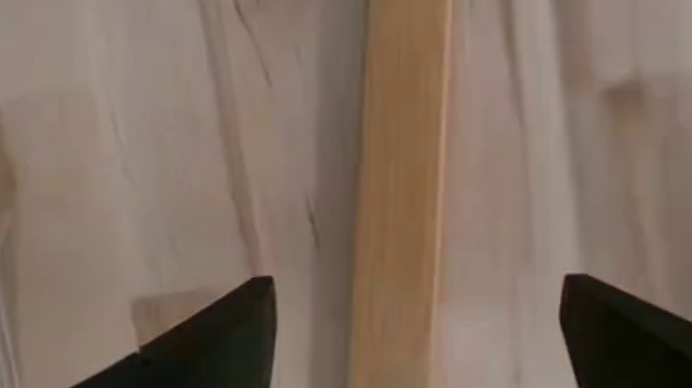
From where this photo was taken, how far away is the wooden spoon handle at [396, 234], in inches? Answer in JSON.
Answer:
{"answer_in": 6.2}
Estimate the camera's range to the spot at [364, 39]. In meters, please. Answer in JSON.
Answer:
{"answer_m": 0.159}
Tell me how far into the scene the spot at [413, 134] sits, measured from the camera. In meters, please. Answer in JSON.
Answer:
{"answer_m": 0.155}
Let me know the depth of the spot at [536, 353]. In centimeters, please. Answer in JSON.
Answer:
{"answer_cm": 15.6}
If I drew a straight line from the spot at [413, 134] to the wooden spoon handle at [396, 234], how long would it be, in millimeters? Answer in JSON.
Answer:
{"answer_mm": 28}
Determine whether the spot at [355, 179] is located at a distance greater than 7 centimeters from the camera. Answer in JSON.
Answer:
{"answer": true}
